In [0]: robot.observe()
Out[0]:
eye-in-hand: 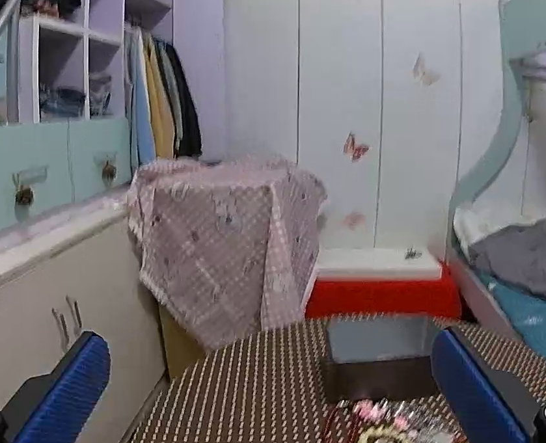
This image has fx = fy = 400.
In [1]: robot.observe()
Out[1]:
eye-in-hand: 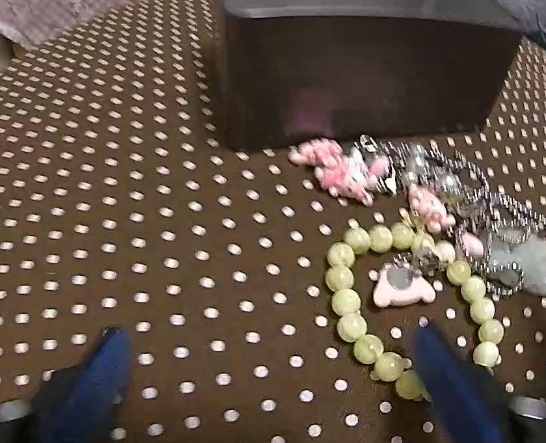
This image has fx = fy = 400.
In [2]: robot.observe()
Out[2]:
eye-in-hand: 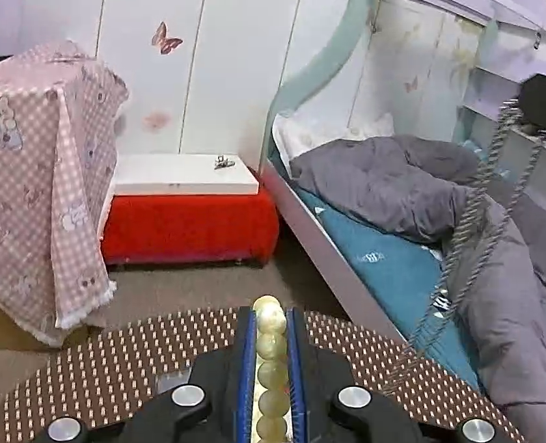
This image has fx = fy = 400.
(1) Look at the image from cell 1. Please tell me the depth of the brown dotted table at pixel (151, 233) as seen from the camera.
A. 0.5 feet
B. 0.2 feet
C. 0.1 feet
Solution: A
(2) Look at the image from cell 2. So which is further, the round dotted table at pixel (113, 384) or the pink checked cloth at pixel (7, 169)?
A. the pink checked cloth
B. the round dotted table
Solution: A
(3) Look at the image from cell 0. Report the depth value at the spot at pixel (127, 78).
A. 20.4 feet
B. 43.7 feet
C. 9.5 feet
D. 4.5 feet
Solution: D
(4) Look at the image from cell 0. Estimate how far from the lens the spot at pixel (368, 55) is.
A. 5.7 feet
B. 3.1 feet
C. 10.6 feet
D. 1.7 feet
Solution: A
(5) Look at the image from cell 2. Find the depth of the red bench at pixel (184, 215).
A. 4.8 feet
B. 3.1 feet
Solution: A
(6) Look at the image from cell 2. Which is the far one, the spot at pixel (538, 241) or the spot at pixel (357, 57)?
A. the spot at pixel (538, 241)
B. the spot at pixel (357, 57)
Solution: B
